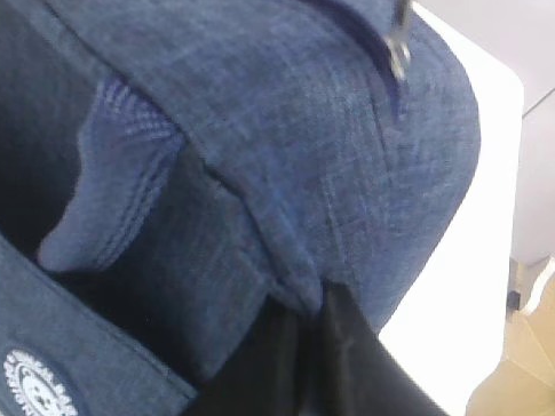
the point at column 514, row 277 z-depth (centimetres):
150
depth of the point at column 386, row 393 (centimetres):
8
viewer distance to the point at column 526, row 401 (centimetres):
133
